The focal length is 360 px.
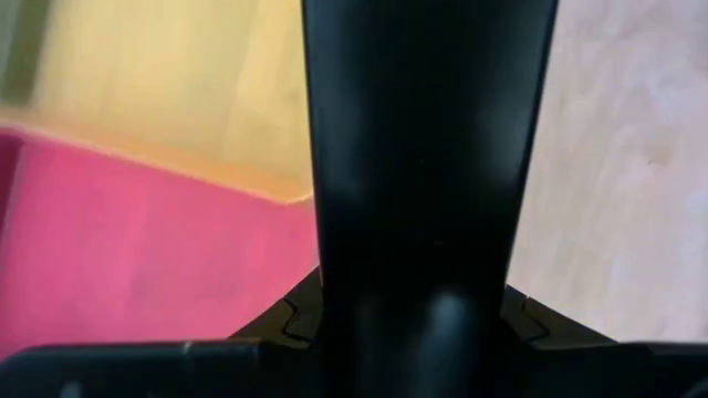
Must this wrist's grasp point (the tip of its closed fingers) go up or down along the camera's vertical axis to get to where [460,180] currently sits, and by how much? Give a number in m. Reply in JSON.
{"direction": "up", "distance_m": 0.023}

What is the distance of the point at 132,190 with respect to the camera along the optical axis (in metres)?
0.258

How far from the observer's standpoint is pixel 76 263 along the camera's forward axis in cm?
26.4

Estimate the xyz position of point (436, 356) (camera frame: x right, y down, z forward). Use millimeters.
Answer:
(16, 30, 70)

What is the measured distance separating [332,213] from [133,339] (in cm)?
27.3

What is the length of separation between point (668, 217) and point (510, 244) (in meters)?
0.227

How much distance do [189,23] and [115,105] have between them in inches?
3.24

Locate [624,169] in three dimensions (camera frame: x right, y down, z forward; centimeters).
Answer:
(16.6, -2.1, 22.0)

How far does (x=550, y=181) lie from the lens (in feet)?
0.739

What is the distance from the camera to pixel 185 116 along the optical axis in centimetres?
25.9

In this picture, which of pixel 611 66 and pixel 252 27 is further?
pixel 252 27

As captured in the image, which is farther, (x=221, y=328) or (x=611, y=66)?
(x=221, y=328)

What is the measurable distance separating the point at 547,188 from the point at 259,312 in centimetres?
20.8

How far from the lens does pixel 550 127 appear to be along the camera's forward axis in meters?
0.225

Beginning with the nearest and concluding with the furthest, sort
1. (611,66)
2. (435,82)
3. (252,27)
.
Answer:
1. (435,82)
2. (611,66)
3. (252,27)

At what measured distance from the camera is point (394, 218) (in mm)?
60

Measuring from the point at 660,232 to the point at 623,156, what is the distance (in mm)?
52

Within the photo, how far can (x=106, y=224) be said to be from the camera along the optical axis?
0.261m

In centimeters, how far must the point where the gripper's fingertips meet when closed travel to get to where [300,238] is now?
14.3

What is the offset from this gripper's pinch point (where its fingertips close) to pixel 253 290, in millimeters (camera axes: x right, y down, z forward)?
(-82, 41, 140)

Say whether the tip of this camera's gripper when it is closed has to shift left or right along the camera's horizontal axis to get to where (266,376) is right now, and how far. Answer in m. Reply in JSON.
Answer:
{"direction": "left", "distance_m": 0.020}

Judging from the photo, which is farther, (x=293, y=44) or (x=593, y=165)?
(x=293, y=44)

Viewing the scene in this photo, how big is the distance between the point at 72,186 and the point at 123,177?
42mm

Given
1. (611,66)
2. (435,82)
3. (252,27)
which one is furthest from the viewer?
(252,27)

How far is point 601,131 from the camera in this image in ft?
0.726

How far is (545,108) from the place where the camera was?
225 mm

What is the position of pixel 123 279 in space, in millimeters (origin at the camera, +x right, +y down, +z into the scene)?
(-171, 56, 260)
